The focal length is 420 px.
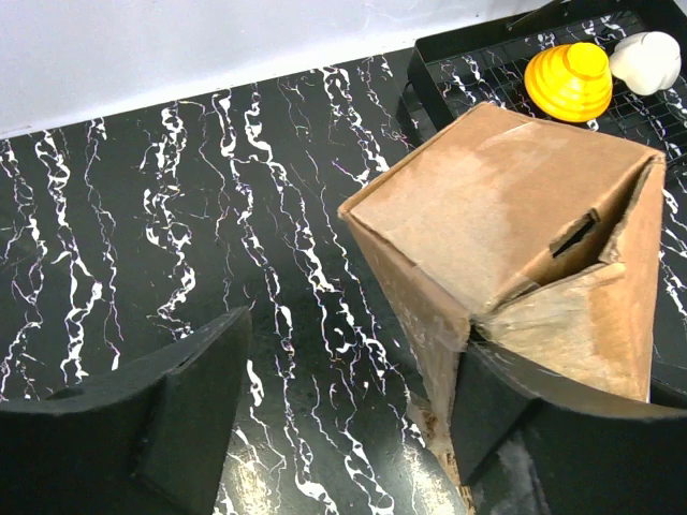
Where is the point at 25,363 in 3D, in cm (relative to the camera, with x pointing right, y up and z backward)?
(-35.6, -11.3, -46.1)

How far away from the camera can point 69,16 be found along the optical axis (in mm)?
445

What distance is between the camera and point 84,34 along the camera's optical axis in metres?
0.467

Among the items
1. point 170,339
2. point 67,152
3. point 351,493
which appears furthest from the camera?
point 67,152

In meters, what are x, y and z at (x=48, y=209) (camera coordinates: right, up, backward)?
(-0.372, 0.065, -0.520)

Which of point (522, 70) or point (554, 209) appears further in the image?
point (522, 70)

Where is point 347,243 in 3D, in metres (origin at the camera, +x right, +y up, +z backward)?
(0.003, 0.023, -0.531)

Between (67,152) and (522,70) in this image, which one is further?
(522,70)

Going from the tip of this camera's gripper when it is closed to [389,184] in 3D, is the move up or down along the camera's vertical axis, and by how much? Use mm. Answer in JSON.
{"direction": "up", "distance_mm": 47}

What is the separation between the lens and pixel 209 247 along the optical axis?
518 millimetres

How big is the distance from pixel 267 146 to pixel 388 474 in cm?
43.2

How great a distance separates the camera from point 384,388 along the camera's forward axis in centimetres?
47.7

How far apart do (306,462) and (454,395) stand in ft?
1.254

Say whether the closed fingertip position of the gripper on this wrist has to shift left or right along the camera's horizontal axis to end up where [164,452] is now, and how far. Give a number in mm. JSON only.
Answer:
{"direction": "left", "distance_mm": 33}

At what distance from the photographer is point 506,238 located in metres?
0.113

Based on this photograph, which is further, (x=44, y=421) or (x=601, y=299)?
(x=601, y=299)

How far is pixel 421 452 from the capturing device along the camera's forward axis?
0.458 m

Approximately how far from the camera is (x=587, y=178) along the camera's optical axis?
0.370 feet

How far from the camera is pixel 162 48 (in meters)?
0.518

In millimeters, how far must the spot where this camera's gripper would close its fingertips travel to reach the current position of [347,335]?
351

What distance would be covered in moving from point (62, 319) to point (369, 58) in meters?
0.541

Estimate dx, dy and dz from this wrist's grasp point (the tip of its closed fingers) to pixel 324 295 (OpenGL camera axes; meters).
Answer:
(-0.023, -0.022, -0.358)

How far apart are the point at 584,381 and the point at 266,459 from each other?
15.94 inches

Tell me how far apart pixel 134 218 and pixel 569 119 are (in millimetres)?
596

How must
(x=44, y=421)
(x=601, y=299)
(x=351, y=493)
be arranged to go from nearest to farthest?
(x=44, y=421)
(x=601, y=299)
(x=351, y=493)

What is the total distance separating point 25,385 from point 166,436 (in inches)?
19.63

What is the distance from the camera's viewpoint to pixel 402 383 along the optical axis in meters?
0.480
